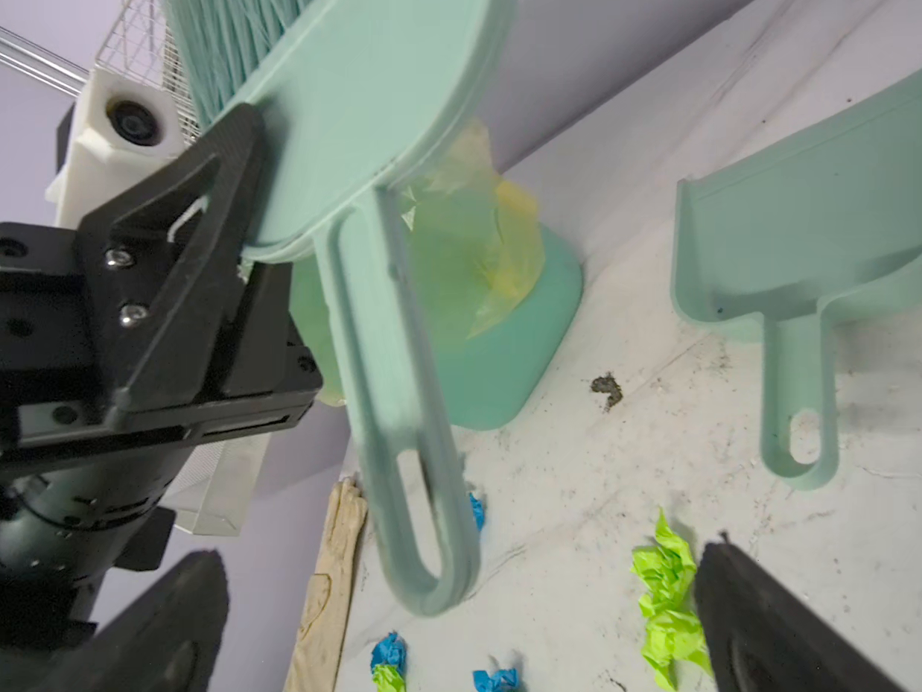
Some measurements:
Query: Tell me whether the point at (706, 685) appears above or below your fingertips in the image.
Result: Below
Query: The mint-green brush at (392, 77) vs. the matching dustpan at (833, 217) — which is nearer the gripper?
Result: The mint-green brush
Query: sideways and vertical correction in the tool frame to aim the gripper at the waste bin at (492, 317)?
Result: 3.0cm right; 9.5cm down
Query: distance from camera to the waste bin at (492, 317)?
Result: About 36.3cm
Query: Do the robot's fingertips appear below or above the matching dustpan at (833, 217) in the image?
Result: Below
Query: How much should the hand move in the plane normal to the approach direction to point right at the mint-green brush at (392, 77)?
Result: 1.2cm left; 7.6cm up
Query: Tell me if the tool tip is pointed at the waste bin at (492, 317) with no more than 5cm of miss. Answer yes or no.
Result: No
